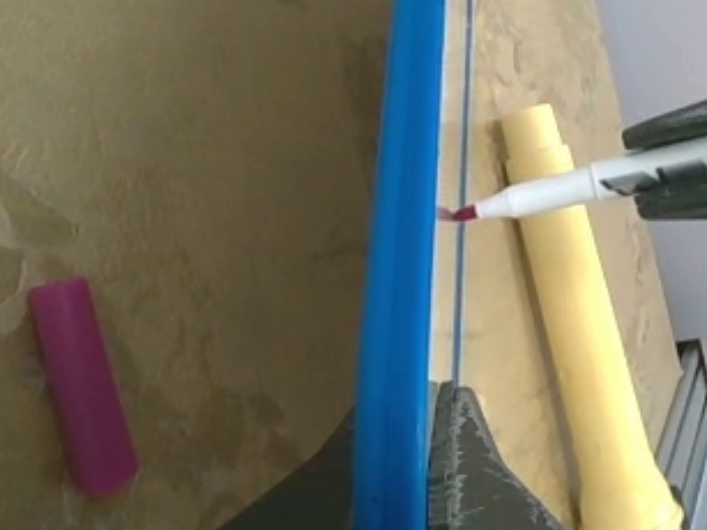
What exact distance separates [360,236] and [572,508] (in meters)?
0.205

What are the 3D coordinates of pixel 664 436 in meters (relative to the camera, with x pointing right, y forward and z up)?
(0.211, 0.589, -0.117)

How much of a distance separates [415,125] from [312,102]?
19.5 centimetres

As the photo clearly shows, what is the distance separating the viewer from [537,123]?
0.398 metres

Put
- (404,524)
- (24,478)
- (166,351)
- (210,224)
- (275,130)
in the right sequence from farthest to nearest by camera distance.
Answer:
(275,130) → (210,224) → (166,351) → (24,478) → (404,524)

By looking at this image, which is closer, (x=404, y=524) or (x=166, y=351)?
(x=404, y=524)

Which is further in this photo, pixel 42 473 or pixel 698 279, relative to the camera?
pixel 698 279

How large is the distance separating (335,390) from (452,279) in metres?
0.099

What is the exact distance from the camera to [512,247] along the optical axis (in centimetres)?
40.8

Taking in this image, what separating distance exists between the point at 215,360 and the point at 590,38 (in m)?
0.462

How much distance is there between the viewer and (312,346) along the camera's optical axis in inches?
10.20

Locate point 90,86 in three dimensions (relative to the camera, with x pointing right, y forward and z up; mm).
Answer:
(-57, 205, 39)

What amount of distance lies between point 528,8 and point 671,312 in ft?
1.089

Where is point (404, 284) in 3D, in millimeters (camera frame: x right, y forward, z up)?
(5, 85, -2)

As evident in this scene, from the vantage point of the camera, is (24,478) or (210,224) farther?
(210,224)

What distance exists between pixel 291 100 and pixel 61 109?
8.7 centimetres

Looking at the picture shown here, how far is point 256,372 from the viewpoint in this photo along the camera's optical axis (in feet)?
0.778

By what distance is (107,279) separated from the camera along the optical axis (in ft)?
0.655

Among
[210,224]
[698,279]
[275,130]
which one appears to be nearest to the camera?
[210,224]

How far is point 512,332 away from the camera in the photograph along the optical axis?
39.1 centimetres

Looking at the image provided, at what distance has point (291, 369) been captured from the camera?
0.249 metres

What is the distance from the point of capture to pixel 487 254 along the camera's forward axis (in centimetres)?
38.1

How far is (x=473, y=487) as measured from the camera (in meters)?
0.092
